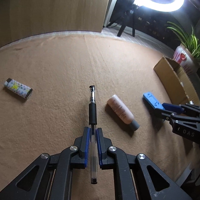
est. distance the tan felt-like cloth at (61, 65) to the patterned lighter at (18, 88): 11 centimeters
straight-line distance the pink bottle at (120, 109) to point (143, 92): 10 centimeters
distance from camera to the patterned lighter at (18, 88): 13 centimeters
